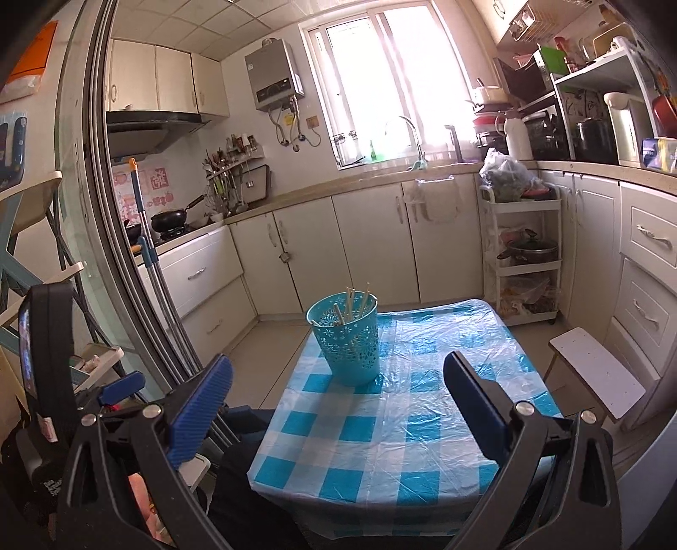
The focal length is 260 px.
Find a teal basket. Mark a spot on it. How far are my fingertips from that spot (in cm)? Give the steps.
Where the fingertips would meet: pixel (340, 355), depth: about 12.9 cm
Teal basket: pixel (349, 346), depth: about 45.0 cm
Ahead = object depth - fingertip depth = 45.0 - 12.9 = 32.1 cm
Right of the fingertips: about 1.8 cm
Down from the fingertips: about 7.4 cm
Total distance = sqrt(ahead^2 + right^2 + down^2) = sqrt(32.1^2 + 1.8^2 + 7.4^2) = 33.0 cm
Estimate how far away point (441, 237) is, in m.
1.240
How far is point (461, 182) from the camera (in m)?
1.099
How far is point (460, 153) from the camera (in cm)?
137.6
